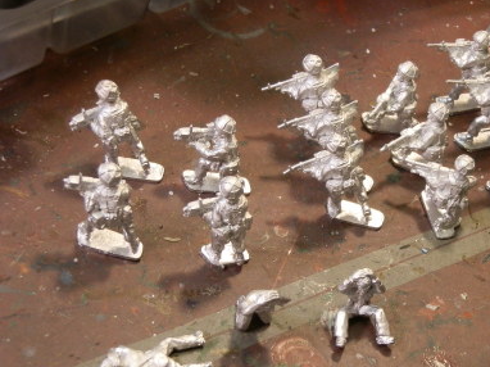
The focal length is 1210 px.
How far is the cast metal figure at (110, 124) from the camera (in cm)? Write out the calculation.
Endpoints: (81, 109), (161, 180)
Real span ~ 2.3 cm
Span in the image = sqrt((161 - 81)**2 + (180 - 109)**2) = 107 px
Distance = focal length * real span / span in the image = 1210 * 2.3 / 107 = 26.0 cm
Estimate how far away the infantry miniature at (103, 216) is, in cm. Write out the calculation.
Endpoints: (104, 161), (127, 259)
Real span ~ 2.0 cm
Span in the image = sqrt((127 - 104)**2 + (259 - 161)**2) = 101 px
Distance = focal length * real span / span in the image = 1210 * 2.0 / 101 = 24.0 cm
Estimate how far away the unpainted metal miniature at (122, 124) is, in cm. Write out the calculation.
Endpoints: (82, 109), (161, 180)
Real span ~ 2.3 cm
Span in the image = sqrt((161 - 82)**2 + (180 - 109)**2) = 106 px
Distance = focal length * real span / span in the image = 1210 * 2.3 / 106 = 26.3 cm
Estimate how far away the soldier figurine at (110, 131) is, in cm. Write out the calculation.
Endpoints: (81, 109), (161, 180)
Real span ~ 2.3 cm
Span in the image = sqrt((161 - 81)**2 + (180 - 109)**2) = 107 px
Distance = focal length * real span / span in the image = 1210 * 2.3 / 107 = 26.0 cm
